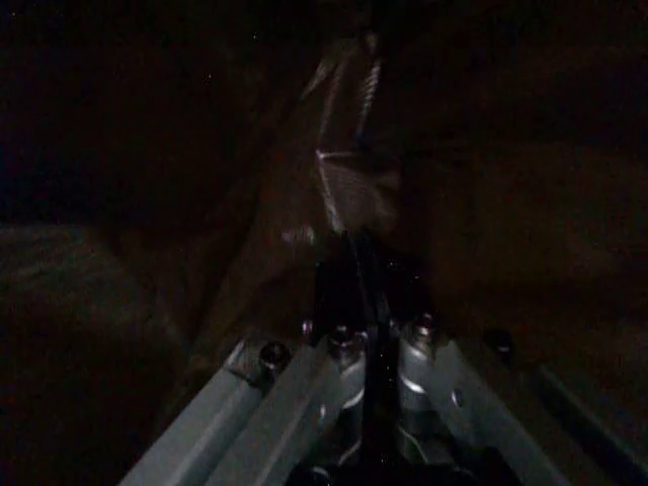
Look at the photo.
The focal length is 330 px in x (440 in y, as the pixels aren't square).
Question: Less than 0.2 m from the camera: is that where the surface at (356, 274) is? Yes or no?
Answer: yes

